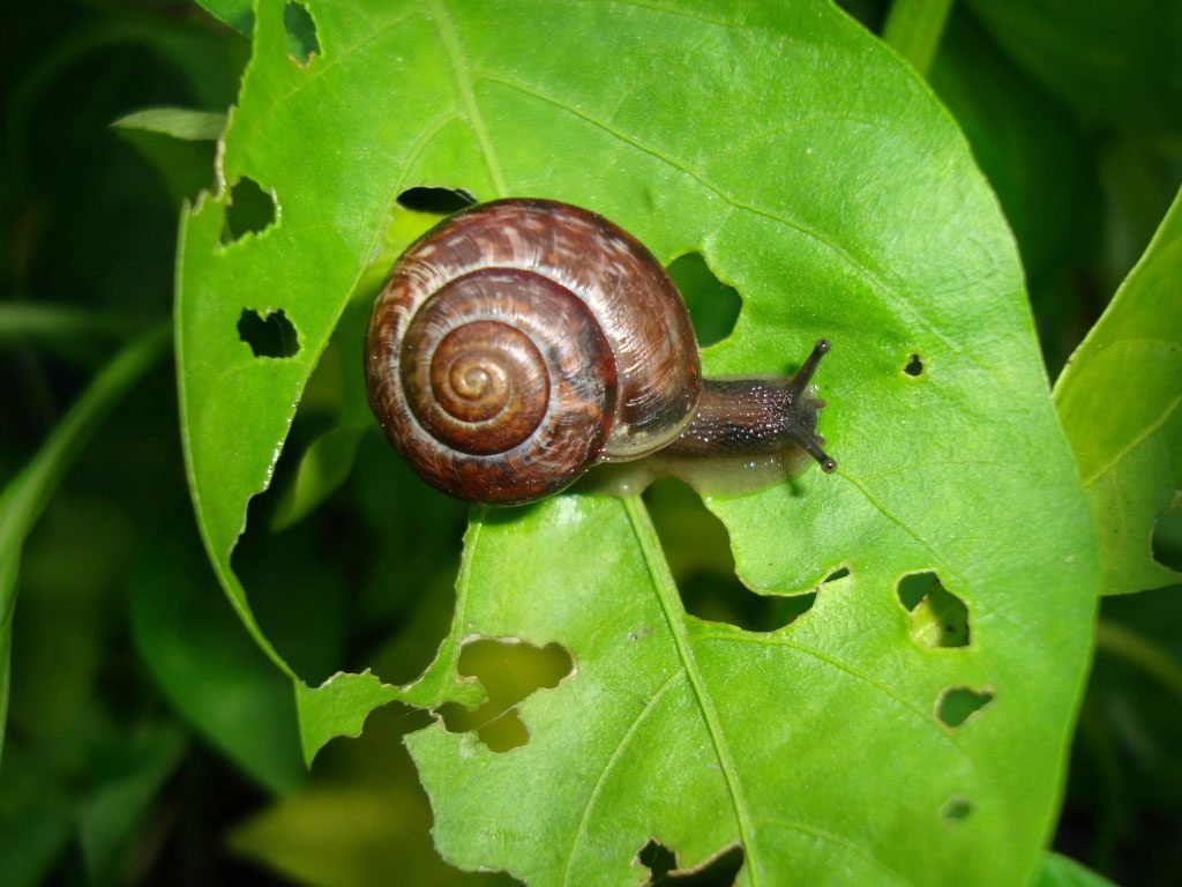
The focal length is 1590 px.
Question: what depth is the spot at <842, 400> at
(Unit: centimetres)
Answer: 9.7

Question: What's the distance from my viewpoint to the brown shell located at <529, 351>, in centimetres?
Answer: 10.4

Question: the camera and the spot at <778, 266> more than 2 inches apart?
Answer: yes

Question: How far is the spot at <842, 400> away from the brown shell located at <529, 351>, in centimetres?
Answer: 2.1

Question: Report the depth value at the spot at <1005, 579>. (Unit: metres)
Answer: 0.092

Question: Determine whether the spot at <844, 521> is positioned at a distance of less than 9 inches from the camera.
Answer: yes

